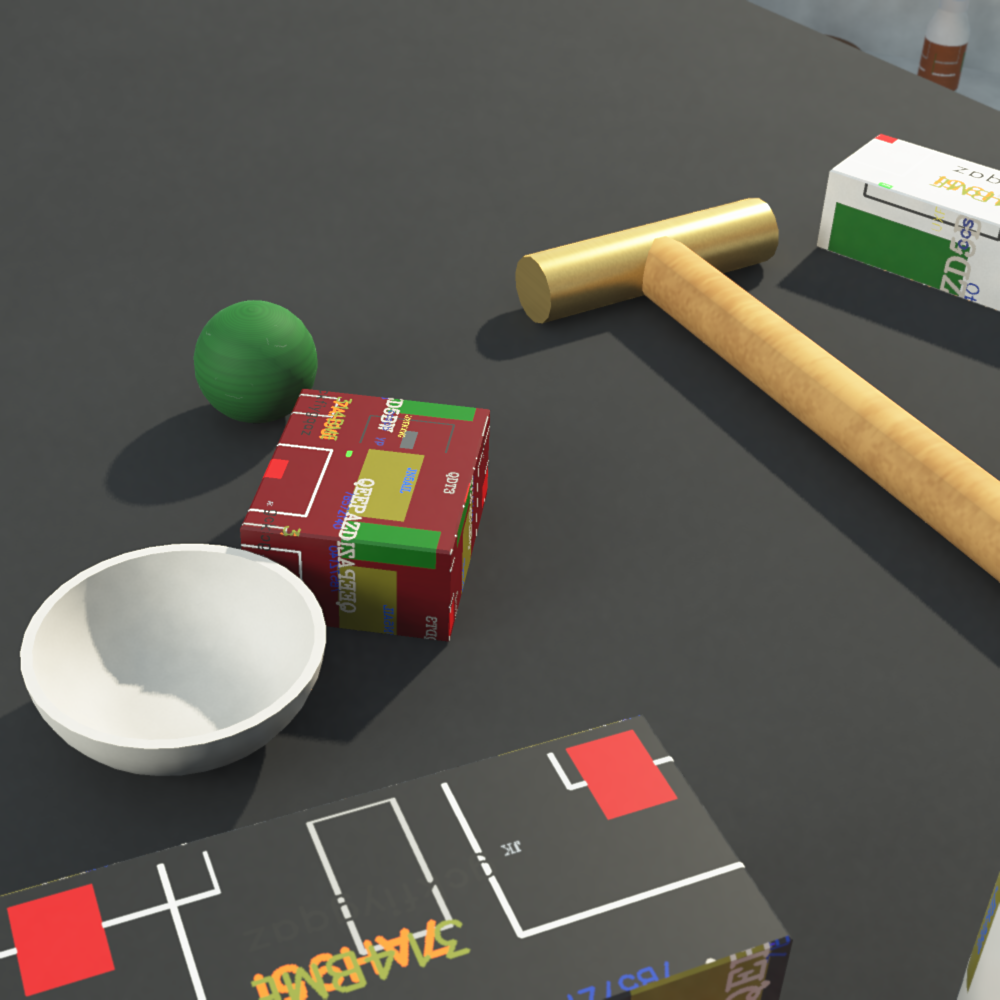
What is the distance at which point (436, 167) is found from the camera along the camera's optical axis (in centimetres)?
73.3

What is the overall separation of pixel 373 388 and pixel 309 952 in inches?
11.80

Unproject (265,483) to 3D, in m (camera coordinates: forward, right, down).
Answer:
(0.481, -0.071, -0.005)

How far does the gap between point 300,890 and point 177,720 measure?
12.7cm

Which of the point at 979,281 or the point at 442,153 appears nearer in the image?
the point at 979,281

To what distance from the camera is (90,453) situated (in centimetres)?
55.0

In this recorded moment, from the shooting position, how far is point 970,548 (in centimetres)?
50.8

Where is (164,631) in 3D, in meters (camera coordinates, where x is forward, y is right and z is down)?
(0.468, -0.098, 0.038)

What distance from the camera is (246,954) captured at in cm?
31.7

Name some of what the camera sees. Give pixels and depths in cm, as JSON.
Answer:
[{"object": "ball", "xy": [254, 361], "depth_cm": 53.8}, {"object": "box", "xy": [375, 508], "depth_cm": 47.4}]

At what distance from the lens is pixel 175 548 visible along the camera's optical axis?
465 mm

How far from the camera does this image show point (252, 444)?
0.557m

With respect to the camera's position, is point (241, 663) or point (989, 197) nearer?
point (241, 663)

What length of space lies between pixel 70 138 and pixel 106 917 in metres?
0.505

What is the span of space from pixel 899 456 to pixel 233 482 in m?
0.222

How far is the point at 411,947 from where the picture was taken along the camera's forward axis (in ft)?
1.049

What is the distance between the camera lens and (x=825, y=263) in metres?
0.674
